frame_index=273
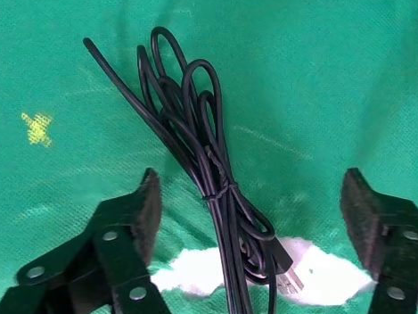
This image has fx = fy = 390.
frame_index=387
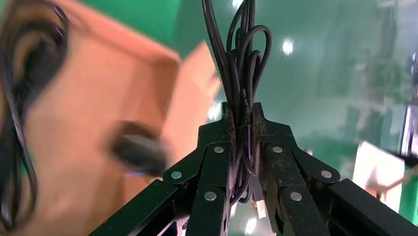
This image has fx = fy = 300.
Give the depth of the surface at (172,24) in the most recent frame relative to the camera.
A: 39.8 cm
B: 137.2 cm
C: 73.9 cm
A
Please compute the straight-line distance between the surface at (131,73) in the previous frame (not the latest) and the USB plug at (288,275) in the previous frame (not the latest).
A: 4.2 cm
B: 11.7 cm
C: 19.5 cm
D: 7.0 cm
B
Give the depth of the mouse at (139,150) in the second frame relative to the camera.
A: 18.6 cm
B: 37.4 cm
B
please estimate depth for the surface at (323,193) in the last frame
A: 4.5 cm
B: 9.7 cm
B
